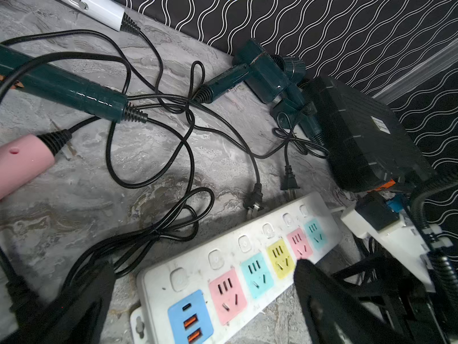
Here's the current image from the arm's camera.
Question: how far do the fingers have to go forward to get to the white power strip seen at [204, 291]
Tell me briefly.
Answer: Roughly 0.046 metres.

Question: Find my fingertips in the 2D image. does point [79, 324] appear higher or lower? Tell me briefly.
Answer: Point [79, 324] is lower in the 2D image.

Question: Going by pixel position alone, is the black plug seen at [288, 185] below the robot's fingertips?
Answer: No.

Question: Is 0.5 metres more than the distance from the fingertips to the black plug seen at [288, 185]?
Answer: Yes.

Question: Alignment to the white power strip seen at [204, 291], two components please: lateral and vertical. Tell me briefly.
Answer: Correction is 0.001 metres left and 0.092 metres down.

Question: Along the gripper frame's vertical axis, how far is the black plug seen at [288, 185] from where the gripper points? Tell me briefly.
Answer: Go 0.090 metres down.

